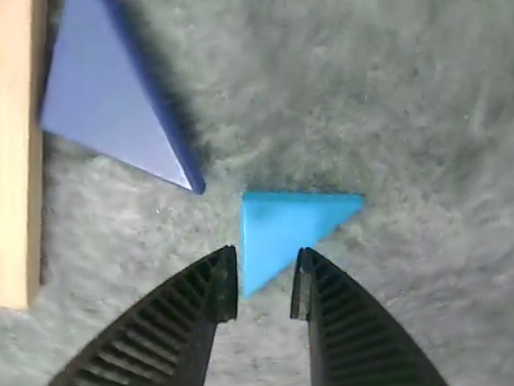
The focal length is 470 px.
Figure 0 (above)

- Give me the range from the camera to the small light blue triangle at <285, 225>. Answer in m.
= 0.143
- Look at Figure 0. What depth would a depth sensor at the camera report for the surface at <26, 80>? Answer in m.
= 0.126
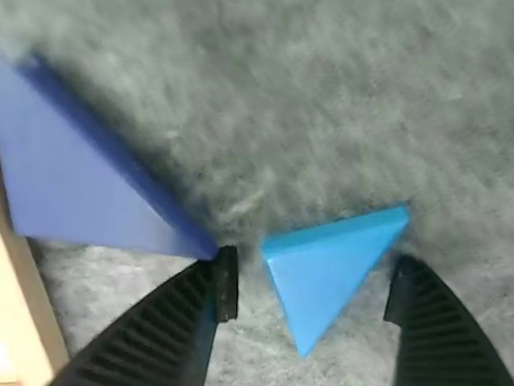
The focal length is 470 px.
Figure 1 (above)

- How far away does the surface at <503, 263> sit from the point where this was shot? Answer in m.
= 0.119
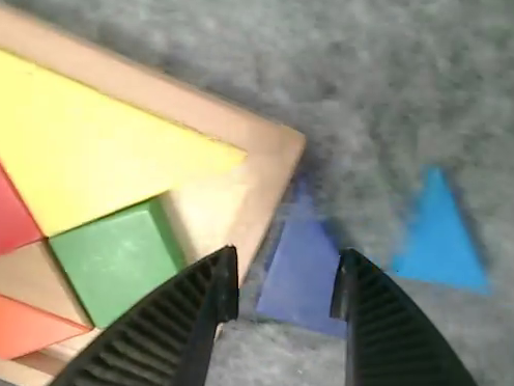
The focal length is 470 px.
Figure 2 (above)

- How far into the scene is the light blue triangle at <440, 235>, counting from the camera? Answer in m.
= 0.151
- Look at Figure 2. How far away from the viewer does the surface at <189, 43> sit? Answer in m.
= 0.137
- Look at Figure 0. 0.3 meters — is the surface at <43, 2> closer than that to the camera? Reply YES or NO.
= YES.
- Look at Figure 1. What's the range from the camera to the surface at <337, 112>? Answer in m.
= 0.105
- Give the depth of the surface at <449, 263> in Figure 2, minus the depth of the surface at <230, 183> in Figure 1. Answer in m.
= 0.040
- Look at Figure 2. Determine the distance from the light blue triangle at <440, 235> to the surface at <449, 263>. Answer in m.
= 0.011
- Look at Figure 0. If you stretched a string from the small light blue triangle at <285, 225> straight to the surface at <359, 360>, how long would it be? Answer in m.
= 0.059
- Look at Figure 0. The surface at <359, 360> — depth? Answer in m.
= 0.090
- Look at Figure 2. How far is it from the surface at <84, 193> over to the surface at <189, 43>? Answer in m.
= 0.056
